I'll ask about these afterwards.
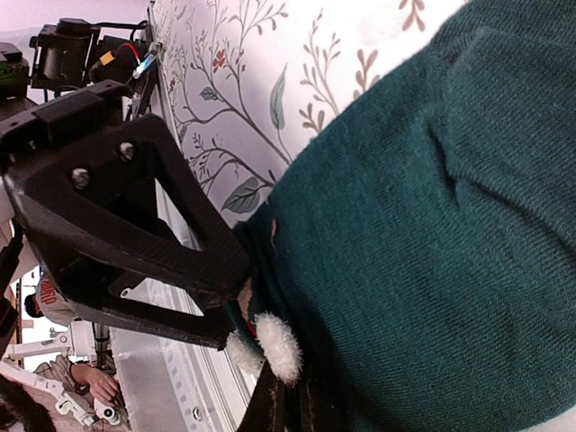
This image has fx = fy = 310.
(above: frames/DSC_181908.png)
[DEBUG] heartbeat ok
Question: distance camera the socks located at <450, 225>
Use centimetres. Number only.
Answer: 6.0

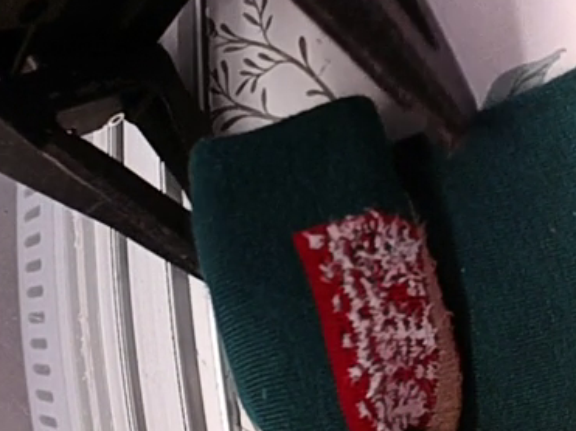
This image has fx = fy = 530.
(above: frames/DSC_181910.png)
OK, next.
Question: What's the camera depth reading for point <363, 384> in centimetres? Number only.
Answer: 7.7

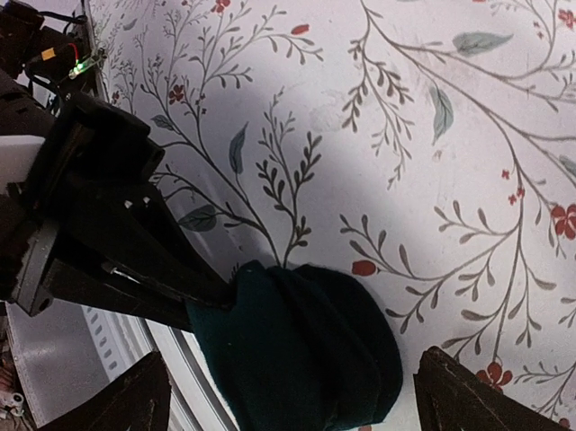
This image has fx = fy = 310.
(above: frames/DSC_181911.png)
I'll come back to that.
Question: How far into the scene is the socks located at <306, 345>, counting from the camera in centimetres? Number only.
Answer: 11.2

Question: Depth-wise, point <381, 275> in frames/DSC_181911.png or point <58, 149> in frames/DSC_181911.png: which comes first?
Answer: point <58, 149> in frames/DSC_181911.png

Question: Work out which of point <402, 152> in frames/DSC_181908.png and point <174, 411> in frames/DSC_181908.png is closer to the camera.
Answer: point <402, 152> in frames/DSC_181908.png

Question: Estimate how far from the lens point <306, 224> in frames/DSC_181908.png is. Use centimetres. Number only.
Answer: 9.2

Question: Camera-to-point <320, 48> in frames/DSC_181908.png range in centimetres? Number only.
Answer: 10.1

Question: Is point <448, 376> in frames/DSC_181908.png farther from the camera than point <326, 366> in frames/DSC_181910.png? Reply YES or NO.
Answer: NO.

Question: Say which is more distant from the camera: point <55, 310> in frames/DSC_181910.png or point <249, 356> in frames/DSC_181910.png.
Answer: point <55, 310> in frames/DSC_181910.png

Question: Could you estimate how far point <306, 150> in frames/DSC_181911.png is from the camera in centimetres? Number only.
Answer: 14.4

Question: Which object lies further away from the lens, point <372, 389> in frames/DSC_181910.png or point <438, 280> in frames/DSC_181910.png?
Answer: point <438, 280> in frames/DSC_181910.png

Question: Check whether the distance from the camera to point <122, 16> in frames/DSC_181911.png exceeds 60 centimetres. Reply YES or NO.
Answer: NO.

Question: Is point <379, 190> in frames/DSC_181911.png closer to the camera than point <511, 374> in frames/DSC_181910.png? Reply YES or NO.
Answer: NO.

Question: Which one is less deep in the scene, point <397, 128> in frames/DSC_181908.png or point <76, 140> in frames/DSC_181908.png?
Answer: point <397, 128> in frames/DSC_181908.png

